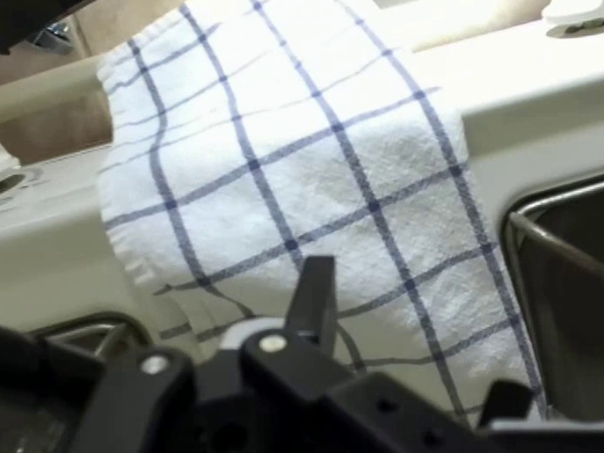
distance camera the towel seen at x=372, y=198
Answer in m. 0.273 m
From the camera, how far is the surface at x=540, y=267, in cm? 29.5 cm
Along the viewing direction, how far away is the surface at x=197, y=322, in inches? 11.8 in
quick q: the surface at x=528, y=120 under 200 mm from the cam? no
